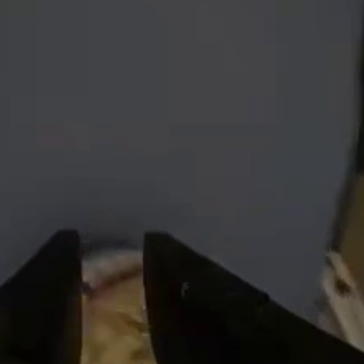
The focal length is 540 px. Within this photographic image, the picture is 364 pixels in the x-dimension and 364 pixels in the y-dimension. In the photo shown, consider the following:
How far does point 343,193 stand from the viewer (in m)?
0.293

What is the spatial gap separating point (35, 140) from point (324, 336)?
144 millimetres

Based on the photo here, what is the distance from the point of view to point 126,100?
0.688 feet

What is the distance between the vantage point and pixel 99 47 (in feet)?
0.646

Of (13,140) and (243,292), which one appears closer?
(243,292)

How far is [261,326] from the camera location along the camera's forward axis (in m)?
0.070

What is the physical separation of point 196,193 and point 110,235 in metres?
0.044

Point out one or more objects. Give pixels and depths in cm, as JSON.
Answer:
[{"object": "tin", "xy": [110, 340], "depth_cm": 18.4}]

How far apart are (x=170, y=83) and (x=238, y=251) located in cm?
9.0

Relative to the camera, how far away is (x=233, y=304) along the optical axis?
76 millimetres

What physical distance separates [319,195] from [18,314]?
0.235m

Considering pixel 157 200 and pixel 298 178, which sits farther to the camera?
pixel 298 178

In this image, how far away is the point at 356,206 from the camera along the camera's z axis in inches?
11.61

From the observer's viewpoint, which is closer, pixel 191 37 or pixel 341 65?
pixel 191 37

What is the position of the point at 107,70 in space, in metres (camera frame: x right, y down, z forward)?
(-0.028, -0.042, 0.201)

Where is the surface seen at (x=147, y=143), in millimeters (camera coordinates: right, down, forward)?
(-14, -16, 220)

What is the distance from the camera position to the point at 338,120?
0.278 m

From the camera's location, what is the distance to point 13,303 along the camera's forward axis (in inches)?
2.70
